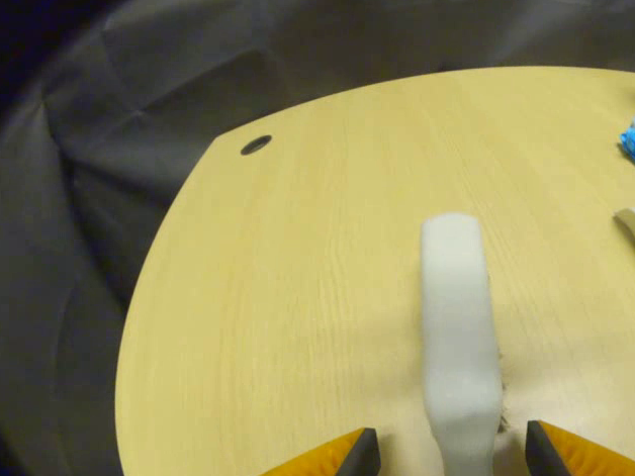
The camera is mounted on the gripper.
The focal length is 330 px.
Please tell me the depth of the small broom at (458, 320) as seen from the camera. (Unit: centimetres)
12.8 cm
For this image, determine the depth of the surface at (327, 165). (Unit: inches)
15.9 in
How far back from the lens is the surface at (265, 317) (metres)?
0.265 m
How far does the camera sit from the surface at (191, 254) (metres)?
0.391 m
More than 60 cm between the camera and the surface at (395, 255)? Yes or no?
no
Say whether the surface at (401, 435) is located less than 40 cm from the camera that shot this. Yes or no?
yes
